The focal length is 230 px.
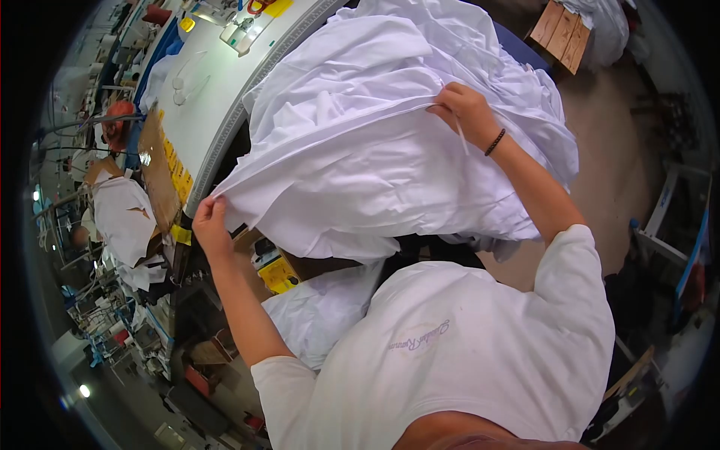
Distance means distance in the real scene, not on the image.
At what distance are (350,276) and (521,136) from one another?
736 millimetres

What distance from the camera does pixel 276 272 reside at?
0.84 m

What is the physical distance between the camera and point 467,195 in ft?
1.25

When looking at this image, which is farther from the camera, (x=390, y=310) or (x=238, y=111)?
(x=238, y=111)

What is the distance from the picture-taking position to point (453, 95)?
0.26m

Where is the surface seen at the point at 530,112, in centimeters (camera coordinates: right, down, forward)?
(28.6, -20.5, 32.2)

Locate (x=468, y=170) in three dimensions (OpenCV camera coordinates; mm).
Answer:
(157, -90, 366)

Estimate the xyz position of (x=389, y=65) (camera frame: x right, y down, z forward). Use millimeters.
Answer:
(22, -277, 336)

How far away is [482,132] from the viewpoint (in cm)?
27.1

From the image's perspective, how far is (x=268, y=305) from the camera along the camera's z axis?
2.815ft

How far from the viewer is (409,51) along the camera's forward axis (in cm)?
32.0

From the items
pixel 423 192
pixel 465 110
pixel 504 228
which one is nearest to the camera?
pixel 465 110

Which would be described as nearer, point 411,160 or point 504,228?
point 411,160

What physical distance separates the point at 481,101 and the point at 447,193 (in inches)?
6.51

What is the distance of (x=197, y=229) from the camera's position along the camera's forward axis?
0.914 ft

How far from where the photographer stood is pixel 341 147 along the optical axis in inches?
12.61

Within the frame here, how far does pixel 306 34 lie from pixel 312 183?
15.16 inches

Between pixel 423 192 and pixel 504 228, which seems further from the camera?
pixel 504 228

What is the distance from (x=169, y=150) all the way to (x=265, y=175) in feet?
1.96

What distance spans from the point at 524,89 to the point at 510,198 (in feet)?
0.74

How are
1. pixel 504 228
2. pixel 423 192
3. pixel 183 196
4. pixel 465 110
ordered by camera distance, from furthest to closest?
pixel 183 196, pixel 504 228, pixel 423 192, pixel 465 110

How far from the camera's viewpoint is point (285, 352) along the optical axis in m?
0.32

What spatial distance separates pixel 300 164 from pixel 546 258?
1.208ft
